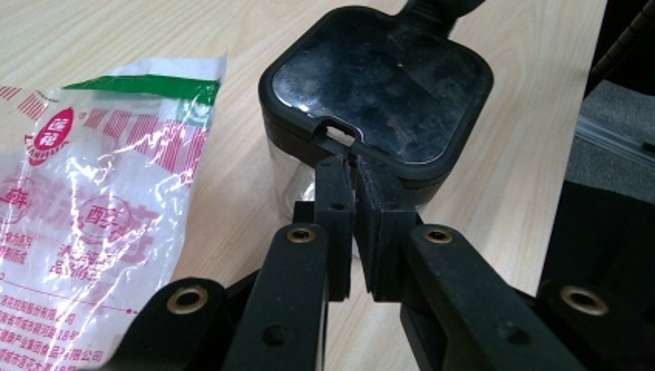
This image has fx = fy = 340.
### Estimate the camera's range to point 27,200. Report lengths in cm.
Depth: 13.6 centimetres.

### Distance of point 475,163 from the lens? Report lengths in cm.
21.6 centimetres, roughly.

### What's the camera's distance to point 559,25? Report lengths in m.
Roughly 0.301 metres.

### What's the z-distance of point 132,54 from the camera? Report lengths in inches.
Close to 9.7 inches.

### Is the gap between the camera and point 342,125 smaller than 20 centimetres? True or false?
true

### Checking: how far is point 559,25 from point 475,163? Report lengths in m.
About 0.194 metres, straight-line.

